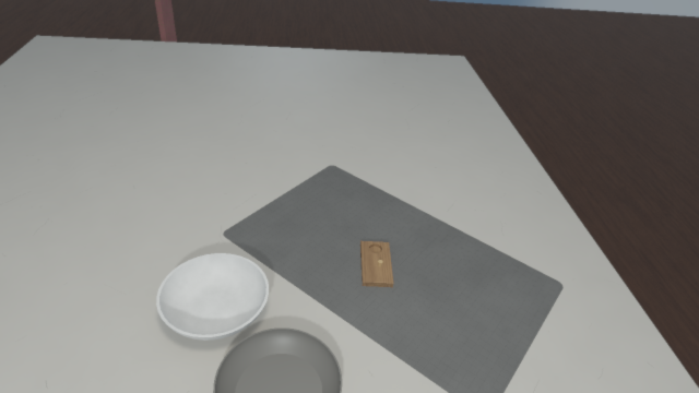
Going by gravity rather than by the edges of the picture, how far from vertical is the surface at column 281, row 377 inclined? Around 90 degrees
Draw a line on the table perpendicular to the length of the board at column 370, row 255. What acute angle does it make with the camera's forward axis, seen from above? Around 89 degrees
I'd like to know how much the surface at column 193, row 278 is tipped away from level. Around 44 degrees
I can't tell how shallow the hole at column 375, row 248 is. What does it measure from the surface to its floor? Around 0.5 cm
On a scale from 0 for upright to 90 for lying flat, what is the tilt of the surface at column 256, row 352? Around 50 degrees
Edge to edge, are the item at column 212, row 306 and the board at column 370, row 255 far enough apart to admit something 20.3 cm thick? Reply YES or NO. NO
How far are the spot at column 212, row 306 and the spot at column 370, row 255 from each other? Around 20.8 cm
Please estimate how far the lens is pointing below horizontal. Around 38 degrees
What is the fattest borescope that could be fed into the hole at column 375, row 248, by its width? Around 1.8 cm
